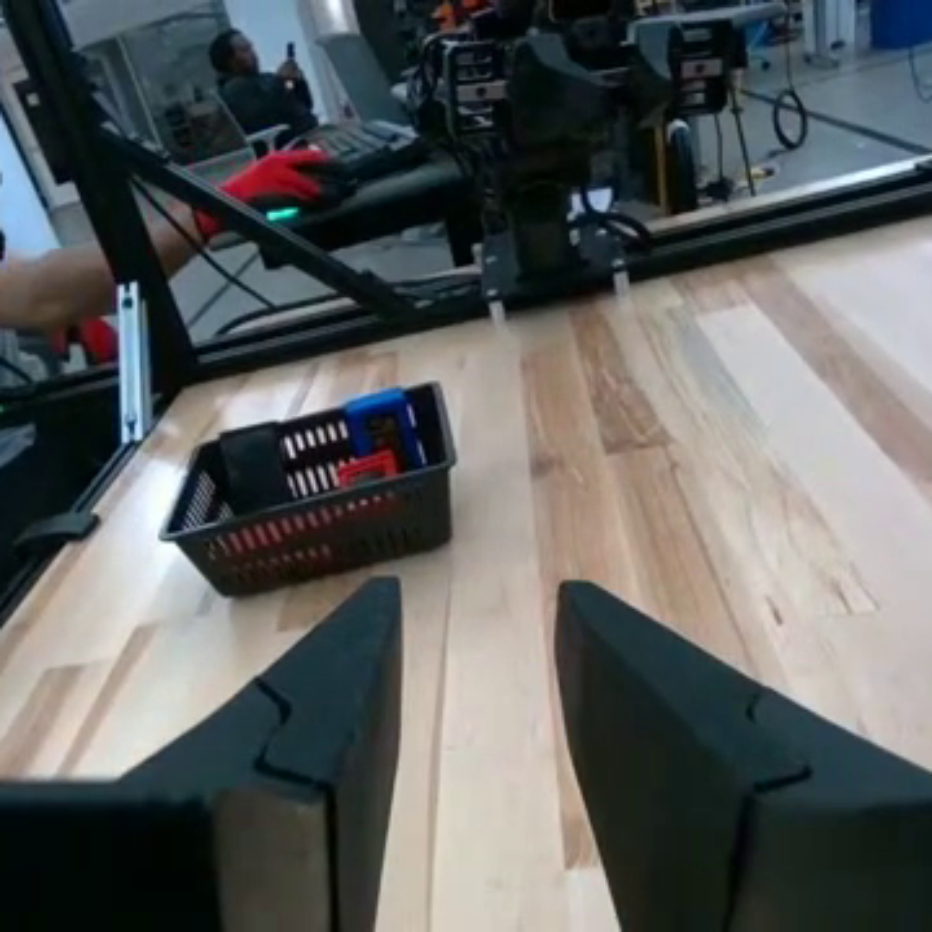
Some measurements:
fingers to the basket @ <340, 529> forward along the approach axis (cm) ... 29.7
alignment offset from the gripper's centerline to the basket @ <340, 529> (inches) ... left: 1.7 / down: 4.9
